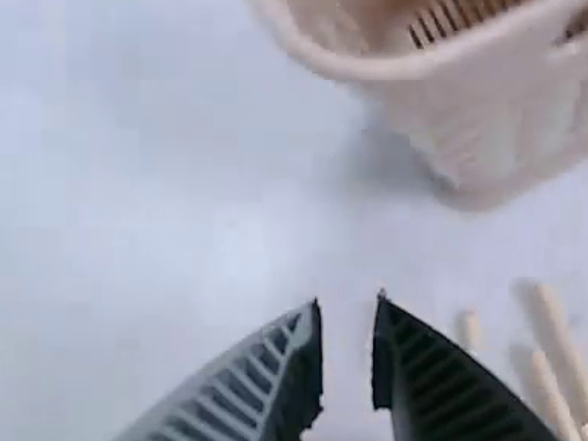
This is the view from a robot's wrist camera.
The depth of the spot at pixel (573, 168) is 226 mm.
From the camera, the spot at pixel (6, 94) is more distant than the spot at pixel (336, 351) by 51 mm.
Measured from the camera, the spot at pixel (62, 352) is 290 mm away.
